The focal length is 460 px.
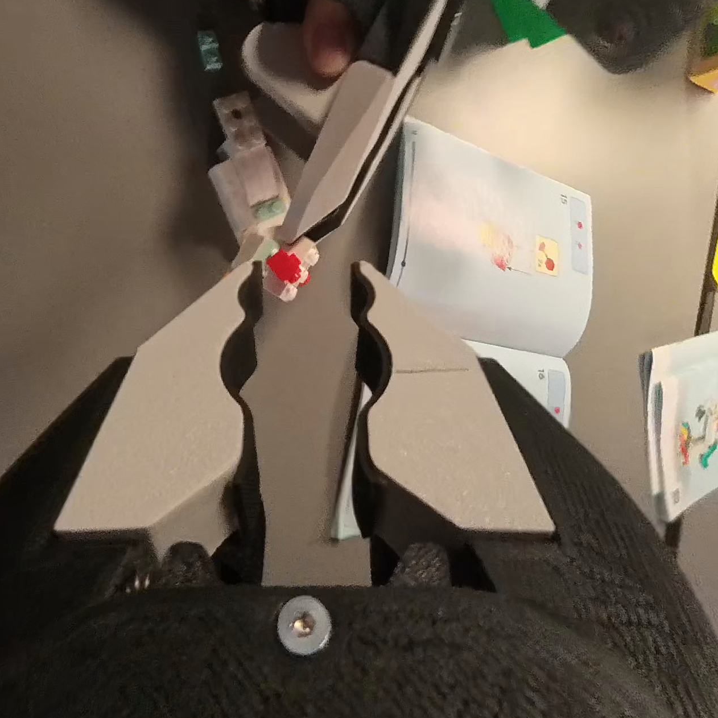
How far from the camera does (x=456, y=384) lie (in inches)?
3.61

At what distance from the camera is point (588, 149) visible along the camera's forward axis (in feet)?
1.136

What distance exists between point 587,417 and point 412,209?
22.9 centimetres

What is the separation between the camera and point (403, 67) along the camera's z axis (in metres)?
0.142

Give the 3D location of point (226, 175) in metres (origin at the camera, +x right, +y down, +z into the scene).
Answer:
(-0.064, -0.088, 0.201)

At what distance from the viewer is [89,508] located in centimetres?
6.5

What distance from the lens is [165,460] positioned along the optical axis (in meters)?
0.073

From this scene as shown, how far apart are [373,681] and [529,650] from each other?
0.66 inches

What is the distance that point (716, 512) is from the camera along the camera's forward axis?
1.624 feet

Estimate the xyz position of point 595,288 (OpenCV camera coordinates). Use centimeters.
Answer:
(17.7, -5.9, 37.0)

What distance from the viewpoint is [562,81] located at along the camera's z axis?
0.324m

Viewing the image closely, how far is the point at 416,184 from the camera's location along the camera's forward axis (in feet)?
0.851

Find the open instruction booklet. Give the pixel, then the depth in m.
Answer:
(489, 234), 0.292 m

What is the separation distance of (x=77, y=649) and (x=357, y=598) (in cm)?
3.0
